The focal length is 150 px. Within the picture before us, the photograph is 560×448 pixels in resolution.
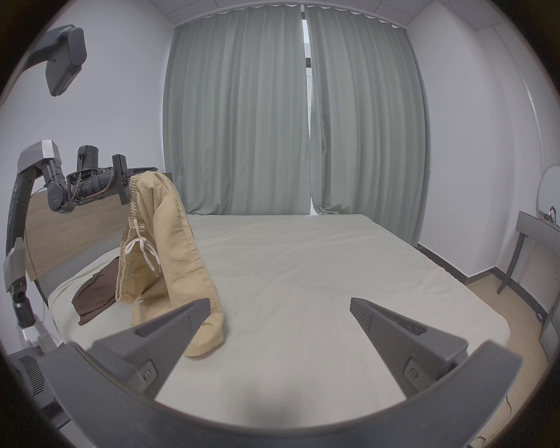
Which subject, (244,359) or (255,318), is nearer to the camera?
(244,359)

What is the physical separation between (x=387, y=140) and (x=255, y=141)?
1274 mm

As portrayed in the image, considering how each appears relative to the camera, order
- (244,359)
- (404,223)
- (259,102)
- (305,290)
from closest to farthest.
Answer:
(244,359) < (305,290) < (259,102) < (404,223)

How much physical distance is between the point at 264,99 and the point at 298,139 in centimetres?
50.5

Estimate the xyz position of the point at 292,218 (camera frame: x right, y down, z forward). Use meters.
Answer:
(0.117, -0.051, 1.329)

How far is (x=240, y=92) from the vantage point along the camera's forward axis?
110.1 cm

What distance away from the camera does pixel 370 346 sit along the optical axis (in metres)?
0.26

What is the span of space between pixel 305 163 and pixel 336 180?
331 mm

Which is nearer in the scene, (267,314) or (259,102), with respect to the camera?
(267,314)

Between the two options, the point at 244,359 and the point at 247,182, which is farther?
the point at 247,182

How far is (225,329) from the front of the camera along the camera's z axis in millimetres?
342

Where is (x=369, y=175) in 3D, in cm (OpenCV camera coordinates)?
(87.6, -47.5, 130.7)

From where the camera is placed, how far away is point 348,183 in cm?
134.7

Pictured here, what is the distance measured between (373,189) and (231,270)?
148.2 cm

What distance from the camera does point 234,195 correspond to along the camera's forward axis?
4.785 feet

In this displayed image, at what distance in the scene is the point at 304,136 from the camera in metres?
1.25

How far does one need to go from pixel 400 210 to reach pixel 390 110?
104.0cm

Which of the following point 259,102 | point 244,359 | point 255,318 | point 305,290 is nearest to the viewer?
point 244,359

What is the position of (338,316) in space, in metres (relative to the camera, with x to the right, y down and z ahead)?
(0.164, 0.257, 0.367)

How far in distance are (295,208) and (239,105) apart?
1.12 m

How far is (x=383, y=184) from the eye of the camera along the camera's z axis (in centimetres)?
130.8

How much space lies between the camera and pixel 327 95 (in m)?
1.07

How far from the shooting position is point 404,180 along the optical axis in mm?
1256
